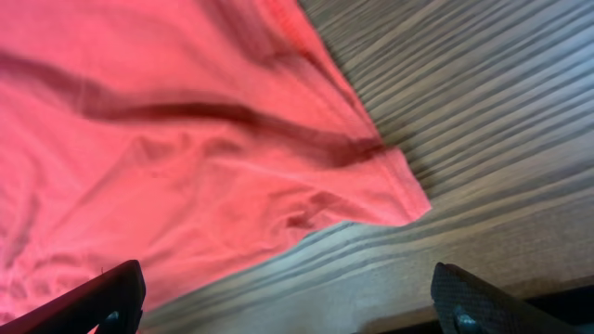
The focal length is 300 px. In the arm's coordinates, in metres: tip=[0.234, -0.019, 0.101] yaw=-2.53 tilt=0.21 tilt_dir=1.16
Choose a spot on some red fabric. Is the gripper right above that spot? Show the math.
Red fabric: pixel (192, 147)
Spot straight below the gripper: (327, 132)
Gap right in the image ≈ -0.098 m
Gap up in the image ≈ -0.023 m
Image right, in the arm's axes = (cos(yaw), sin(yaw)) = (cos(-2.53), sin(-2.53)) = (-0.819, -0.574)
Image up, in the arm's axes = (-sin(yaw), cos(yaw)) = (0.574, -0.819)
Move = gap right * image right + gap up * image up = -0.098 * (-0.819, -0.574) + (-0.023) * (0.574, -0.819) = (0.067, 0.075) m
Target = tip + move = (0.234, -0.019) + (0.067, 0.075) = (0.301, 0.056) m
Distance to move = sqrt(0.067^2 + 0.075^2) = 0.101 m
Lined up (within 0.02 m)? 0.101 >= 0.02, so no
